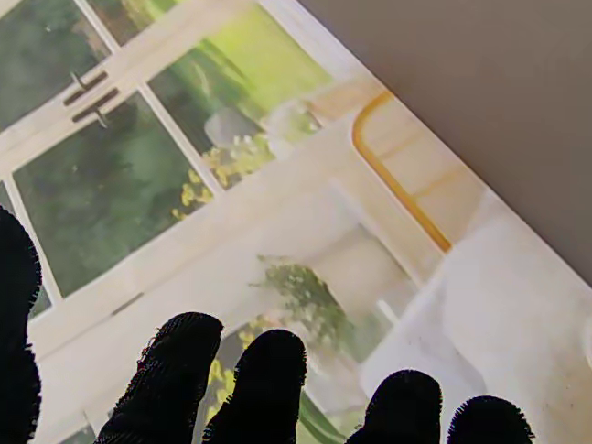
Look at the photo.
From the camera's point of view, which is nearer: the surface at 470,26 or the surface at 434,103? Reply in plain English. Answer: Looks like the surface at 470,26.
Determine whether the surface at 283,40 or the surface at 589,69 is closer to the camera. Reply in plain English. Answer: It's the surface at 589,69.
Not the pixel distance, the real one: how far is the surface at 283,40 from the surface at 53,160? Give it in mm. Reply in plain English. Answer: roughly 315 millimetres
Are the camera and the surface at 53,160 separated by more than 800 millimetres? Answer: no
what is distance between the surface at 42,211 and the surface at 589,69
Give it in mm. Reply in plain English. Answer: Just about 524 millimetres.
